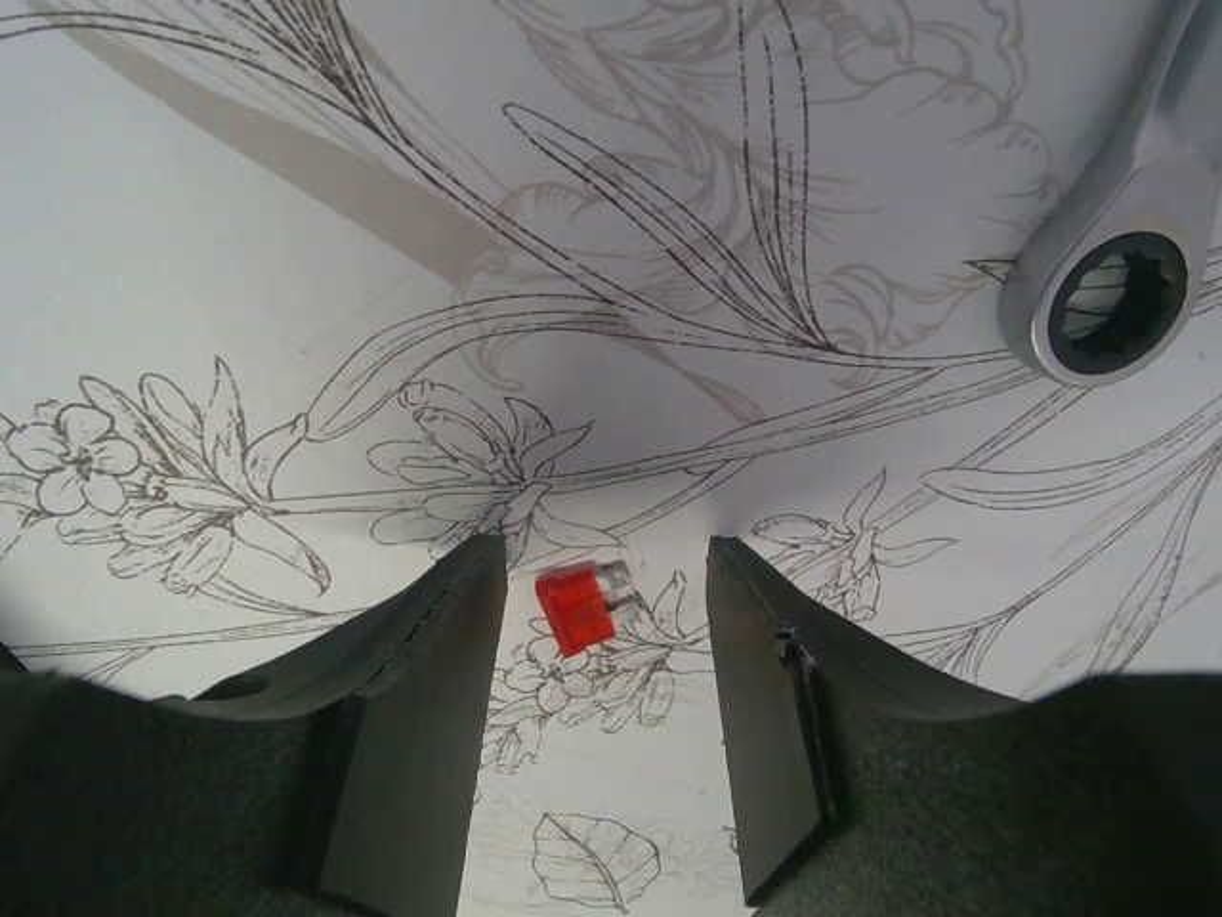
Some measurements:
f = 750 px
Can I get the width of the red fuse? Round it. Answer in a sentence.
The physical width of the red fuse comes out to 2 cm.
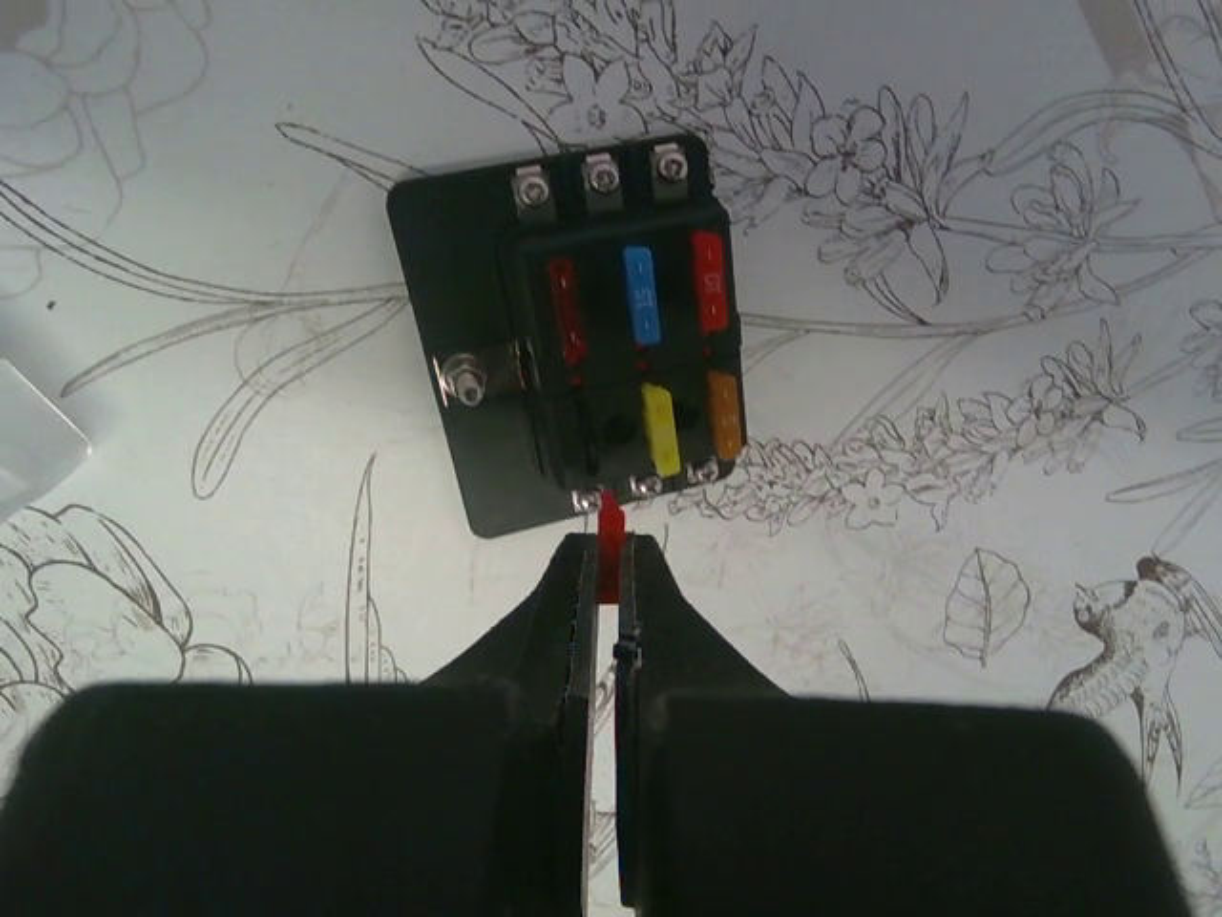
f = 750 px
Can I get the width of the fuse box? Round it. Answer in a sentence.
The physical width of the fuse box comes out to 7 cm.
